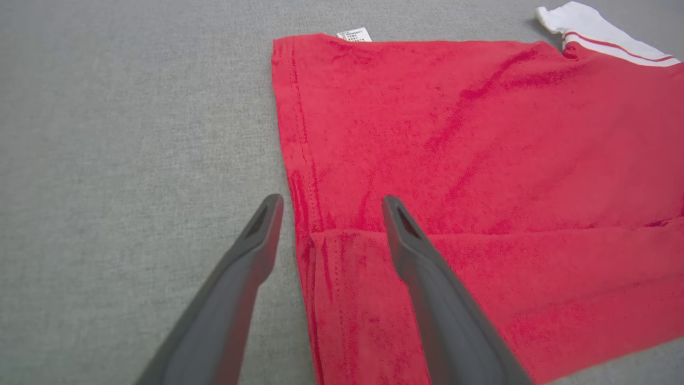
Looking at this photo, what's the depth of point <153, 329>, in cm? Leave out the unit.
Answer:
12
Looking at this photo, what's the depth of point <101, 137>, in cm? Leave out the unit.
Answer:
16
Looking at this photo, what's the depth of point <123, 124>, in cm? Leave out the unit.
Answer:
16
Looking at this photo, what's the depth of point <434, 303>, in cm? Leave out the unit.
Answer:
6
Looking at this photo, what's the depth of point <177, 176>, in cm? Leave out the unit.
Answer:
15
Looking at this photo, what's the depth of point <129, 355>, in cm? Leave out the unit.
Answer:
12
